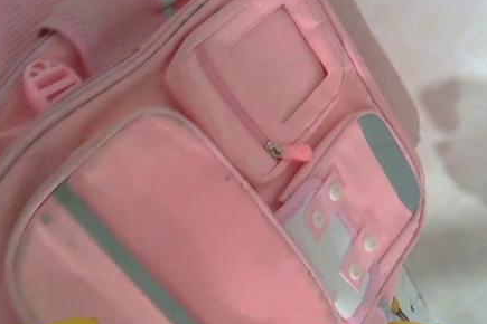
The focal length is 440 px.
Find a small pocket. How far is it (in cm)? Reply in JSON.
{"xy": [256, 75], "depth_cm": 32.3}
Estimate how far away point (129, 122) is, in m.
0.244
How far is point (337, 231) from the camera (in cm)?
35.2
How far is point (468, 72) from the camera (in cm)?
41.5
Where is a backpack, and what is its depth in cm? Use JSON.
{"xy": [181, 165], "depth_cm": 25.8}
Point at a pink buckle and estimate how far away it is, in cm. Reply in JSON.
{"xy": [50, 81], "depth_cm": 25.9}
